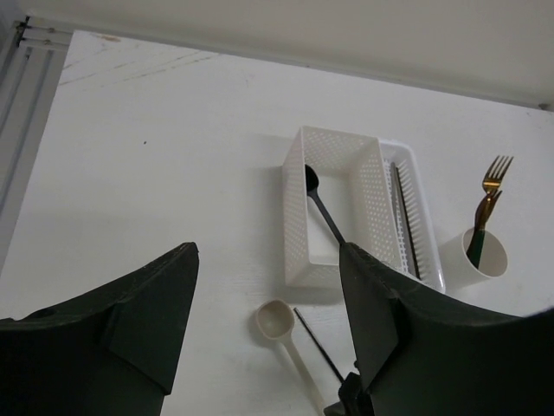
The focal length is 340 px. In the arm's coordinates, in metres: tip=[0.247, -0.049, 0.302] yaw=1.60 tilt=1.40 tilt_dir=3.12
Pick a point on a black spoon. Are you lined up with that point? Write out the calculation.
Black spoon: at (312, 181)
Where the gripper would land if lowered straight down: (211, 343)
Offset right in the picture ≈ 0.129 m
Offset up in the picture ≈ 0.228 m
Picture right, in the arm's axes = (cos(yaw), sin(yaw)) = (cos(1.60), sin(1.60)) = (-0.029, 1.000)
Picture up, in the arm's axes = (-sin(yaw), cos(yaw)) = (-1.000, -0.029)
Move = offset right × picture right + offset up × picture up = 0.129 × (-0.029, 1.000) + 0.228 × (-1.000, -0.029) = (-0.232, 0.122) m
New position = tip + move = (0.247, -0.049) + (-0.232, 0.122) = (0.015, 0.073) m
Length of the move = √((-0.232)² + 0.122²) = 0.262 m
Lined up (within 0.02 m)? 0.262 ≥ 0.02, so no
